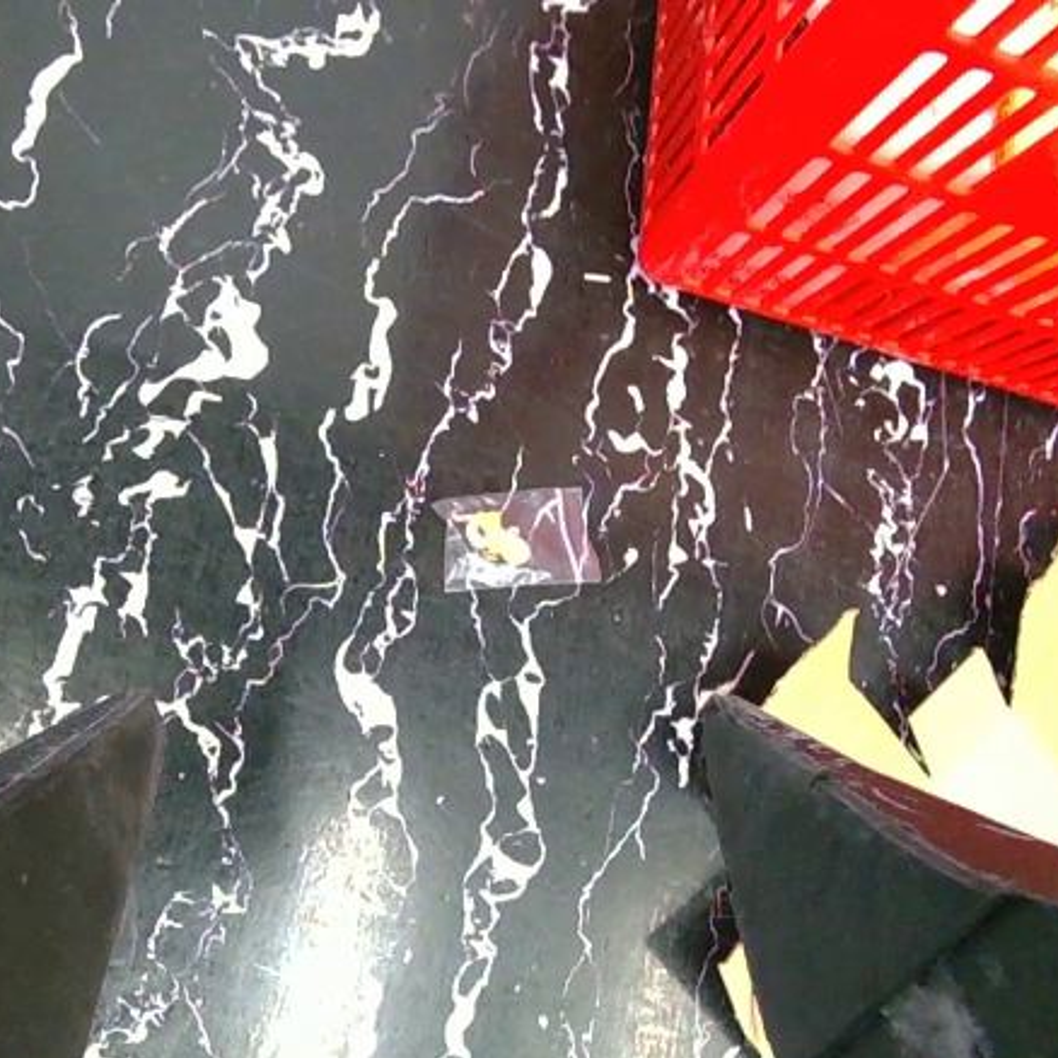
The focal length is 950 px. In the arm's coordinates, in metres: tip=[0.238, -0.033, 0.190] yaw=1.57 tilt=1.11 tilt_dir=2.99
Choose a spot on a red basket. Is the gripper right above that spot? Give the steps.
Red basket: pixel (957, 187)
Spot straight below the gripper: (274, 754)
Error right in the image ≈ 0.193 m
Error up in the image ≈ 0.178 m
Image right, in the arm's axes = (cos(yaw), sin(yaw)) = (cos(1.57), sin(1.57)) = (0.001, 1.000)
Image up, in the arm's axes = (-sin(yaw), cos(yaw)) = (-1.000, 0.001)
Move = error right × image right + error up × image up = 0.193 × (0.001, 1.000) + 0.178 × (-1.000, 0.001) = (-0.178, 0.193) m
New position = tip + move = (0.238, -0.033) + (-0.178, 0.193) = (0.060, 0.160) m
Length of the move = √((-0.178)² + 0.193²) = 0.263 m
Lined up (within 0.02 m)? 0.263 ≥ 0.02, so no
